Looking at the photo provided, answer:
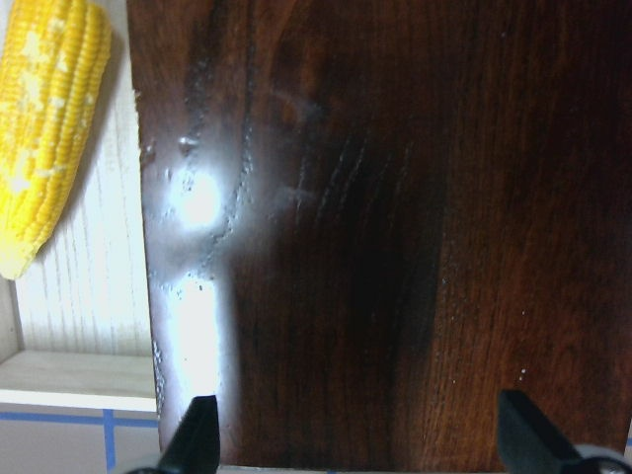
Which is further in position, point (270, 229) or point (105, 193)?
point (105, 193)

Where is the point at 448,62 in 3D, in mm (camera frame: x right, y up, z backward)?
(59, 79, -206)

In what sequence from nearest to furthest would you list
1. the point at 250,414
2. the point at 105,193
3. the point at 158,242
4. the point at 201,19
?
the point at 201,19
the point at 158,242
the point at 250,414
the point at 105,193

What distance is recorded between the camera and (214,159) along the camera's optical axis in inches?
8.49

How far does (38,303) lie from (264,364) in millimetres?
222

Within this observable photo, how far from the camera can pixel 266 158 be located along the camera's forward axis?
216 mm

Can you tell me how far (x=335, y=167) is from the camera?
217 millimetres

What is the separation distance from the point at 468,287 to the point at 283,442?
13.1 cm

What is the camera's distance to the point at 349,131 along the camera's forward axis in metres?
0.21

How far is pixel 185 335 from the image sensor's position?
236 mm

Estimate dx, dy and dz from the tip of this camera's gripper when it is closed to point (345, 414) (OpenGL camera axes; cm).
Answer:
(0.2, -3.7, -8.7)

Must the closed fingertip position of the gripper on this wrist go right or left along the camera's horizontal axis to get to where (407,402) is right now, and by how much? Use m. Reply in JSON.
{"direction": "right", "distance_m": 0.035}

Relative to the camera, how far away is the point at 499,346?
239mm

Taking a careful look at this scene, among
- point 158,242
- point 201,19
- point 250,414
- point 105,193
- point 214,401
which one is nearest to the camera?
point 214,401

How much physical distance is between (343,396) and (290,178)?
119 mm

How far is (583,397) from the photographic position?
24.7 centimetres

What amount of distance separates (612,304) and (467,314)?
0.245 feet

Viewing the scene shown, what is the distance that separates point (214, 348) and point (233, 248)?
0.06 metres

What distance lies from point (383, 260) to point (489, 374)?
0.282 feet

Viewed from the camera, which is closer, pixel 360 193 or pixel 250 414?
pixel 360 193

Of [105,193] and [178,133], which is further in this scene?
[105,193]

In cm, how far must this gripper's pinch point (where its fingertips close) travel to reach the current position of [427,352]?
9.1

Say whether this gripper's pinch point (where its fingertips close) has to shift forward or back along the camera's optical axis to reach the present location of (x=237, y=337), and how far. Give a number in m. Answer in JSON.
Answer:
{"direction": "forward", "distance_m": 0.077}

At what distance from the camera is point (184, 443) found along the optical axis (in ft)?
0.38

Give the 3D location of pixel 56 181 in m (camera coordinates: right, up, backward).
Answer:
(-0.156, 0.034, -0.272)

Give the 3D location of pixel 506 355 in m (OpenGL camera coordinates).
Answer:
(0.098, -0.061, -0.240)

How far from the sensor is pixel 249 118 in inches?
8.32
